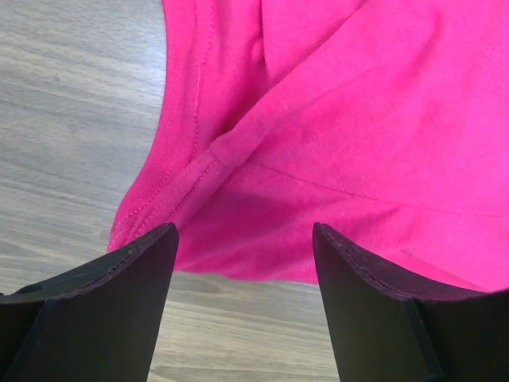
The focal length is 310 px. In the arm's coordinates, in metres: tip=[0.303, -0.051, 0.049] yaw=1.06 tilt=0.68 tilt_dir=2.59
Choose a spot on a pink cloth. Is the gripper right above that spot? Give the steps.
Pink cloth: at (354, 115)
Spot straight below the gripper: (244, 212)
Offset right in the image ≈ 0.060 m
Offset up in the image ≈ 0.053 m
Image right, in the arm's axes = (cos(yaw), sin(yaw)) = (cos(1.06), sin(1.06)) = (0.489, 0.872)
Image up, in the arm's axes = (-sin(yaw), cos(yaw)) = (-0.872, 0.489)
Move = offset right × image right + offset up × image up = 0.060 × (0.489, 0.872) + 0.053 × (-0.872, 0.489) = (-0.017, 0.078) m
Goal = tip + move = (0.303, -0.051) + (-0.017, 0.078) = (0.286, 0.027) m
Distance to move = √((-0.017)² + 0.078²) = 0.080 m
Lined up (within 0.02 m)? 0.080 ≥ 0.02, so no
